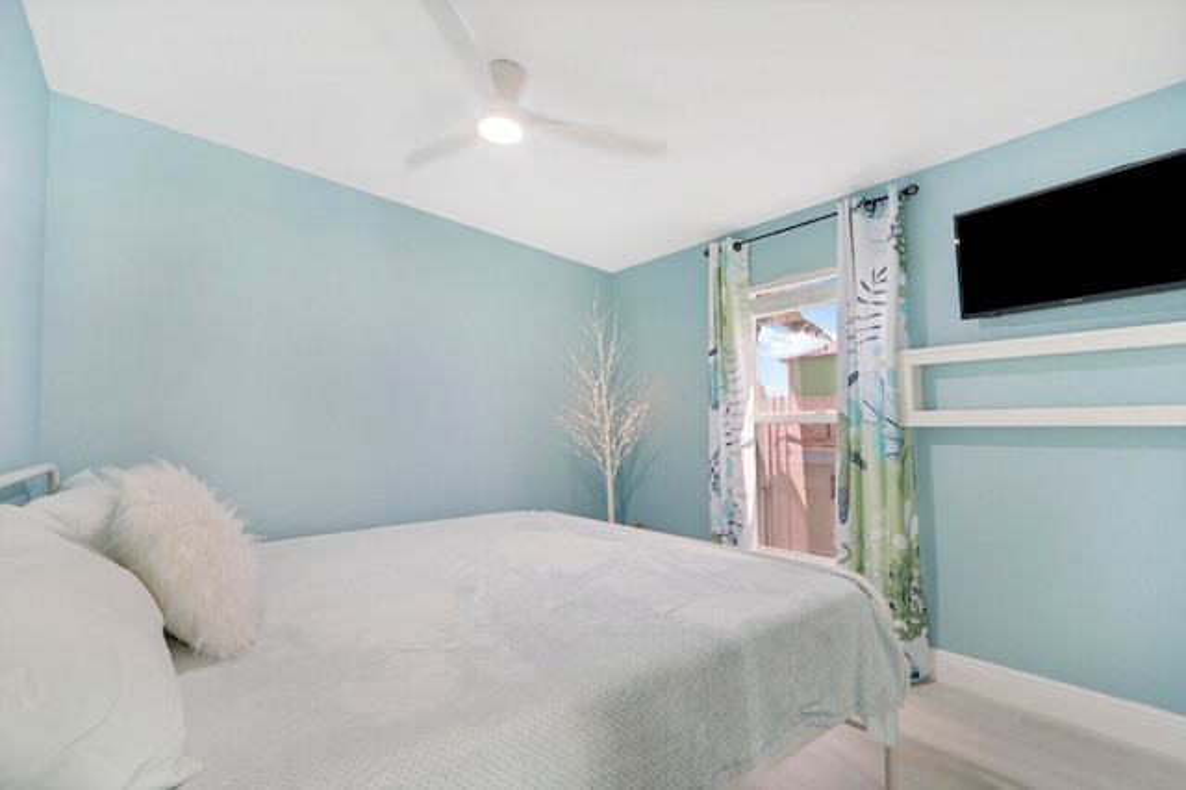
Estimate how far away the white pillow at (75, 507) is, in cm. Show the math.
Edges: (30, 501), (109, 555)
Actual size ~ 21.6 cm
Size in the image = sqrt((109 - 30)**2 + (555 - 501)**2) = 96 px
Focal length ~ 510 px
Depth = focal length * actual size / size in the image = 510 * 21.6 / 96 = 114.8 cm
